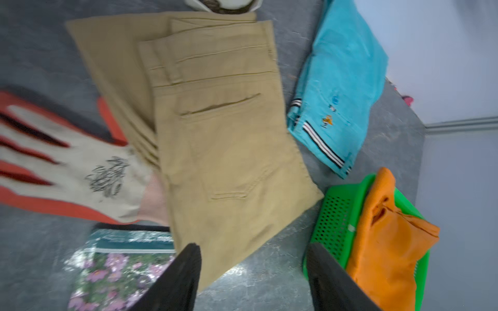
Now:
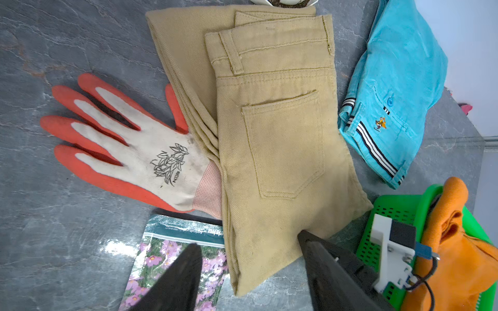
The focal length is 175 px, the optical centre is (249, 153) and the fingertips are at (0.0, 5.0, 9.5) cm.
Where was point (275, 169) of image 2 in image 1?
[222, 172]
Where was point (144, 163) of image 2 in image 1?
[77, 179]
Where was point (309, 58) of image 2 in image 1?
[251, 63]
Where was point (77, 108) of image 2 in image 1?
out of view
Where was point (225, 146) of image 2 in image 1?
[166, 156]
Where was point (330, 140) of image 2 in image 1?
[277, 140]
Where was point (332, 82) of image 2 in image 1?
[276, 85]
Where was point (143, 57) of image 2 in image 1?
[68, 68]
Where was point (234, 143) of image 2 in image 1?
[175, 152]
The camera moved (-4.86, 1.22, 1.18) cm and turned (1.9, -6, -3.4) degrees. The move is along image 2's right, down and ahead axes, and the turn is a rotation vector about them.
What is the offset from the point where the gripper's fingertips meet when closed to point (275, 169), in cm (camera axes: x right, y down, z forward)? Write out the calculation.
Same point in image 1: (222, 172)
Lens distortion: small
With the camera's turn undone = (222, 172) rotated by (-1.9, 6, 3.4) degrees = (239, 177)
Shift in x = 239 - 275 = -36 px
Pixels from centre = 239 - 249 = -10 px
Depth = (focal length * move right - pixels from centre * move ahead) / shift = (175 * (-4.86) - (-10) * 1.18) / (-36) = (-850.5 - (-11.8)) / (-36) = -838.7 / (-36) = 23.3 cm
Right of the camera = (x - centre x) * depth / focal length = (275 - 249) * 23.3 / 175 = 3.5 cm
Down from the camera = (y - centre y) * depth / focal length = (169 - 153) * 23.3 / 175 = 2.1 cm
Offset = (right, down, depth) - fingertips = (3.5, 2.1, 23.3) - (0.0, 5.0, 9.5) = (3.5, -2.9, 13.8) cm
Between the fingers? no
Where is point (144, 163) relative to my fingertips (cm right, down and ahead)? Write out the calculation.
Same point in image 1: (77, 179)
Lens distortion: small
With the camera's turn undone = (77, 179) rotated by (-1.9, 6, 3.4) degrees = (108, 173)
Shift in x = 108 - 144 = -36 px
Pixels from centre = 108 - 249 = -141 px
Depth = (focal length * move right - pixels from centre * move ahead) / shift = (175 * (-4.86) - (-141) * 1.18) / (-36) = (-850.5 - (-166.38)) / (-36) = -684.12 / (-36) = 19.0 cm
Right of the camera = (x - centre x) * depth / focal length = (144 - 249) * 19.0 / 175 = -11.4 cm
Down from the camera = (y - centre y) * depth / focal length = (163 - 153) * 19.0 / 175 = 1.1 cm
Offset = (right, down, depth) - fingertips = (-11.4, 1.1, 19.0) - (0.0, 5.0, 9.5) = (-11.4, -3.9, 9.5) cm
Between the fingers? no
